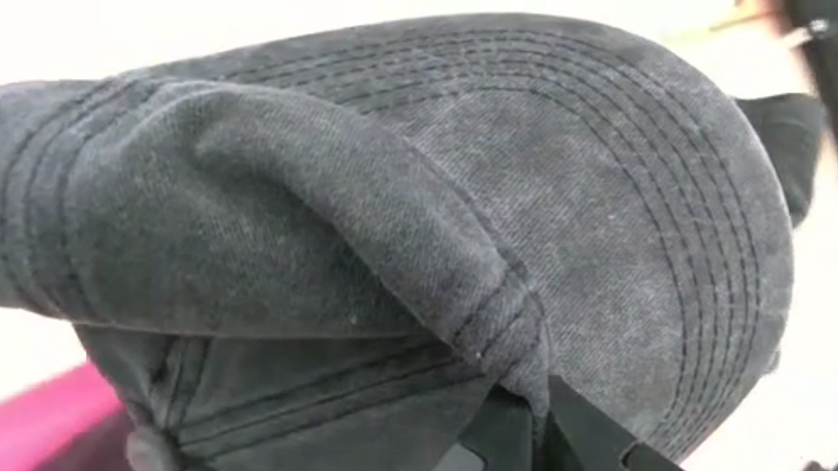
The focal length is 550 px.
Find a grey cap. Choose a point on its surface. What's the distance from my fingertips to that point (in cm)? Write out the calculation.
Where the fingertips would meet: pixel (533, 404), depth ≈ 11.0 cm
Grey cap: pixel (348, 225), depth ≈ 8.7 cm
Forward = object depth − fingertip depth = 8.7 − 11.0 = -2.3 cm
Right of the fingertips ≈ -3.1 cm
Down from the fingertips ≈ -3.2 cm
Total distance = √(forward² + right² + down²) = √((-2.3)² + (-3.1)² + (-3.2)²) = 5.0 cm
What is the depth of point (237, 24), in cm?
23.8
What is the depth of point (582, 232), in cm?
10.2
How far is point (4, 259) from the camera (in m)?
0.099
